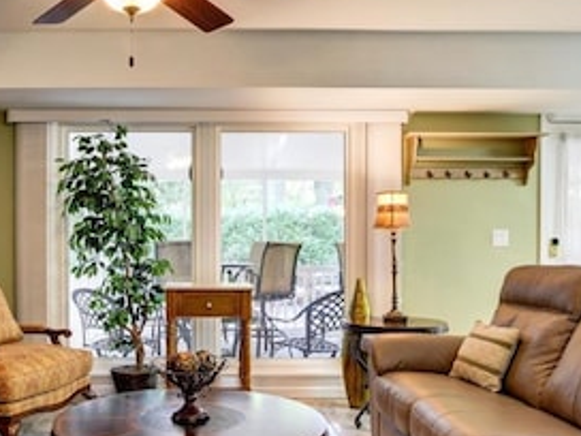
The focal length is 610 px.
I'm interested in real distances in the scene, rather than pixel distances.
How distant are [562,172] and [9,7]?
13.2 feet

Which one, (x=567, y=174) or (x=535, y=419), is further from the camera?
(x=567, y=174)

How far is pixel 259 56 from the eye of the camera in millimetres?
3782

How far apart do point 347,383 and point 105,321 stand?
166cm

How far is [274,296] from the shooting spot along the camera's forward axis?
461 centimetres

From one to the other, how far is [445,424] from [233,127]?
110 inches

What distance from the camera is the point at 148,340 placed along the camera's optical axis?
179 inches

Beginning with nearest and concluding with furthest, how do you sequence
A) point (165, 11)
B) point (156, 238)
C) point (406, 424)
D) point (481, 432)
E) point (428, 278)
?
point (481, 432)
point (406, 424)
point (165, 11)
point (156, 238)
point (428, 278)

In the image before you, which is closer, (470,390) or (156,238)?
(470,390)

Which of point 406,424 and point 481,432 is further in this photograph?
point 406,424

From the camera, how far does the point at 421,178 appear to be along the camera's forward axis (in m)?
4.73

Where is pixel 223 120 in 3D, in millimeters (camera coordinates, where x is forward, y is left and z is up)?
(4470, 516, 705)

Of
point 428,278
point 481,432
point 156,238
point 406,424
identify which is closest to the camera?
point 481,432

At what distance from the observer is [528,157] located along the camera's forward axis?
4.78 metres

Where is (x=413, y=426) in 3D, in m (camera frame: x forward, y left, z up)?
(2.62, -0.51, -0.89)

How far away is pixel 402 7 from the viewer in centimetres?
346

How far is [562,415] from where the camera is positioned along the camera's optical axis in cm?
258

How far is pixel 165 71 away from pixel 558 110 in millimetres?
2871

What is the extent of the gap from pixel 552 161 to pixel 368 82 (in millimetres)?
1846

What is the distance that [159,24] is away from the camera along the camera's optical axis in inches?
140

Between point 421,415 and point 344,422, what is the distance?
136 centimetres

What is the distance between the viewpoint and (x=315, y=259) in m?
4.71

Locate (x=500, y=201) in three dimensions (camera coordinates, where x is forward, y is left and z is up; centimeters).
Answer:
(481, -154, 10)
